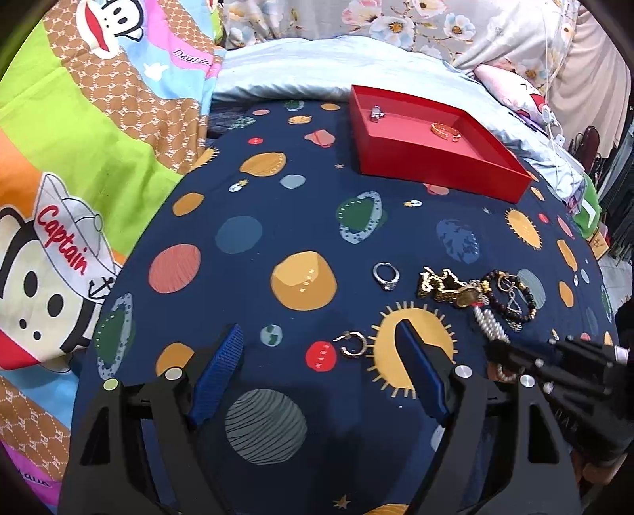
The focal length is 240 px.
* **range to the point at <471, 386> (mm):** 61
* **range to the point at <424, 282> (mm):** 171
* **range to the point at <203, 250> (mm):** 186
